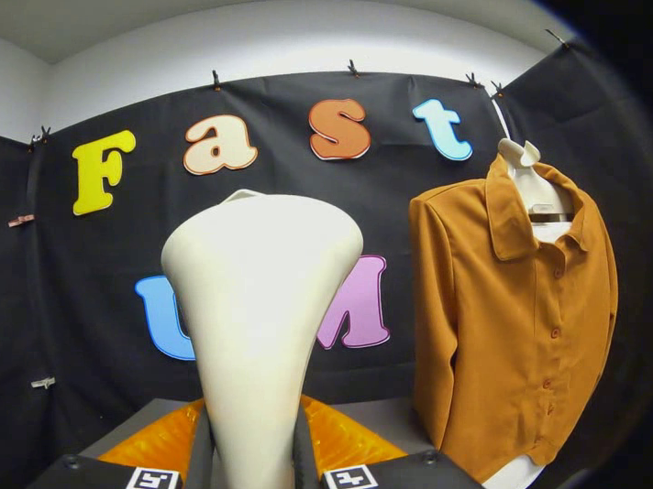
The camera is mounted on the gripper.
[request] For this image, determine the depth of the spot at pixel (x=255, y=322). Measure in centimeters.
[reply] 10.9 cm
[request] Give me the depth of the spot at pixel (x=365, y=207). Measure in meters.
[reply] 0.916 m
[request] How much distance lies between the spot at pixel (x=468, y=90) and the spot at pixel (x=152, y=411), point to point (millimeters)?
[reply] 1651 mm
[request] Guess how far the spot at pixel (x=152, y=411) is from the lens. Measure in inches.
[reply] 17.3 in
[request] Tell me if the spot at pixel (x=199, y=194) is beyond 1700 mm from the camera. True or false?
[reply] false
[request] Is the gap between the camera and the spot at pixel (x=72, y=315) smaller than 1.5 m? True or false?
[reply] true
